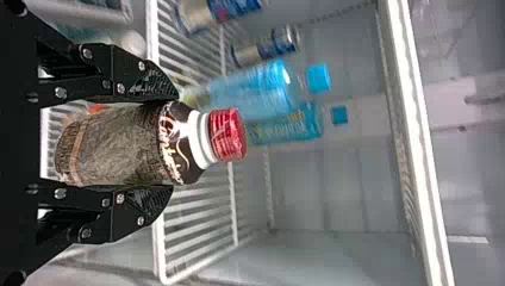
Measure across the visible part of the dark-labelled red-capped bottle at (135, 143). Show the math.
Physical span ≈ 13.4 cm
Edges: (57, 144), (245, 142)
Span in pixels = √((245 − 57)² + (144 − 142)²) = 188 px
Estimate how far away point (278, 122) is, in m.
0.43
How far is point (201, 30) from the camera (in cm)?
38.1
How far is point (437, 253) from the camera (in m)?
0.19
